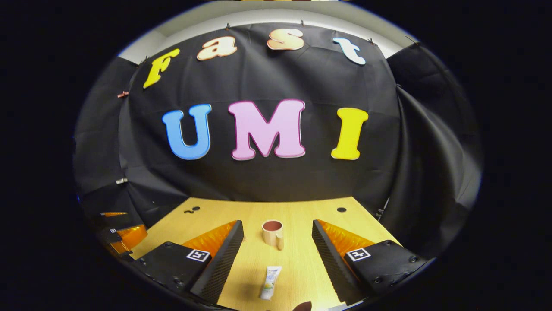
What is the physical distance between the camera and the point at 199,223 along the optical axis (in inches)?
21.58

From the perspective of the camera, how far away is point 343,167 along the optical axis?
2.247 ft

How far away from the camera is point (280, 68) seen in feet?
1.710

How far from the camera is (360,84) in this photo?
21.08 inches

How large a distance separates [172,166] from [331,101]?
966mm

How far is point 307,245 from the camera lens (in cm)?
41.0

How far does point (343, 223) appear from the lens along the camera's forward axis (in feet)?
1.682

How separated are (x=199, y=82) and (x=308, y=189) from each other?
0.870 meters

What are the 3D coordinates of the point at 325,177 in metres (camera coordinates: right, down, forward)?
(0.264, 0.112, 0.704)

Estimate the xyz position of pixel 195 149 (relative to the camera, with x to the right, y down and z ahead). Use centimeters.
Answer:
(-41.9, -5.7, 63.3)

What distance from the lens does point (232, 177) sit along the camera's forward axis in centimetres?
70.4

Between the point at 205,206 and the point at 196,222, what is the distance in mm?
175

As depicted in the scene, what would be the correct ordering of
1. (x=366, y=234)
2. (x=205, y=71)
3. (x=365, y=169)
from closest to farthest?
(x=366, y=234), (x=205, y=71), (x=365, y=169)

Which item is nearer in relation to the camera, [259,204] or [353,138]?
[353,138]

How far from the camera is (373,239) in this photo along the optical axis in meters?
0.359

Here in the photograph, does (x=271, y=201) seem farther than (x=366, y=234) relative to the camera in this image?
Yes

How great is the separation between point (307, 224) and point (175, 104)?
95.2 cm
